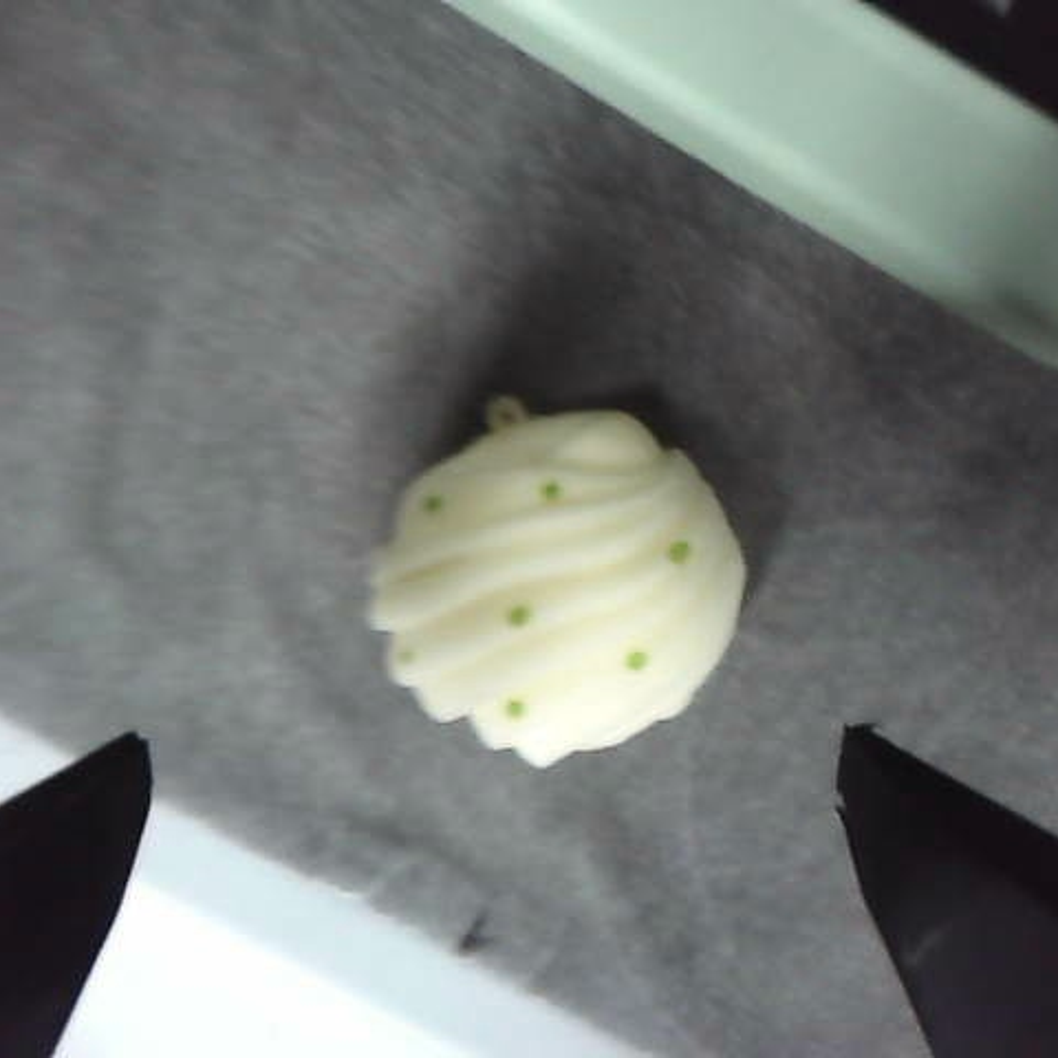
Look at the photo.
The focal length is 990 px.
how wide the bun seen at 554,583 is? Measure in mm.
54 mm
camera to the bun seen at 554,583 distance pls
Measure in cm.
14.3 cm
